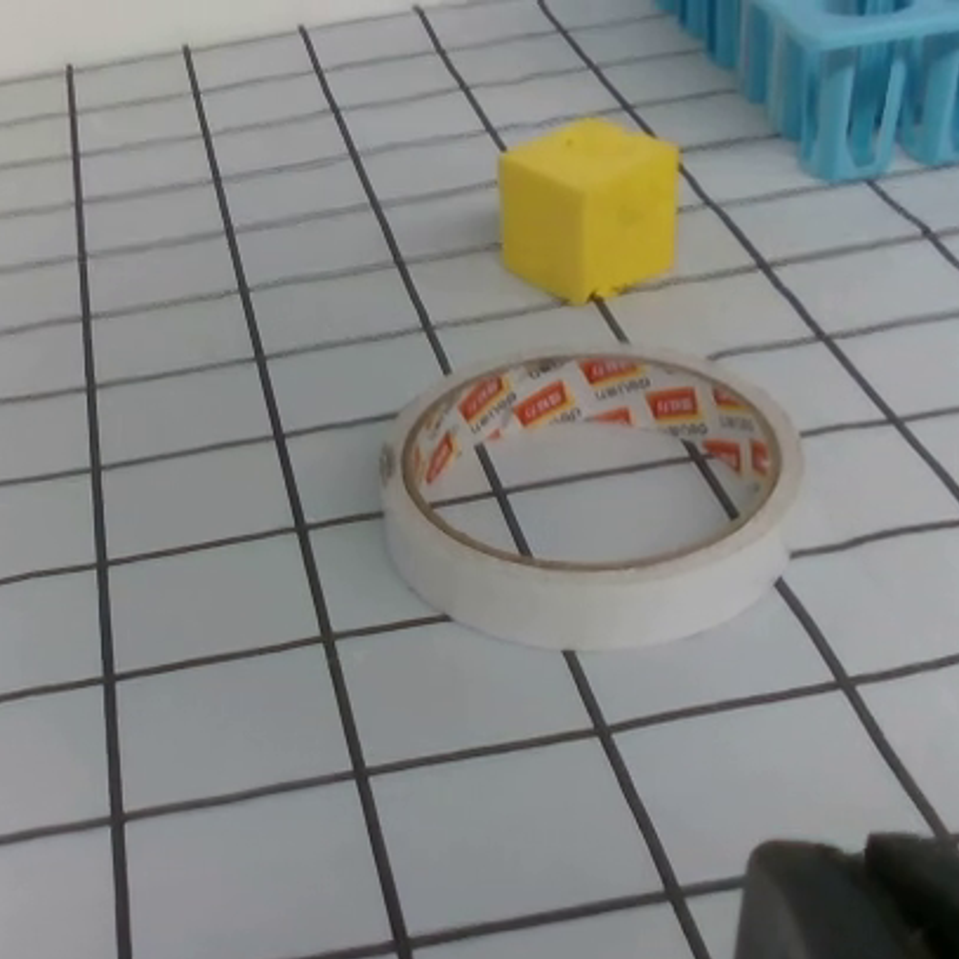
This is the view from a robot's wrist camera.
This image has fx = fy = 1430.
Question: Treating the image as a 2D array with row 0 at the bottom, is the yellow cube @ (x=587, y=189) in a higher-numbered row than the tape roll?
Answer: yes

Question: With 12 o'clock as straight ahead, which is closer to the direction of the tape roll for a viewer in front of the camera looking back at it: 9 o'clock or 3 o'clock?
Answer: 9 o'clock

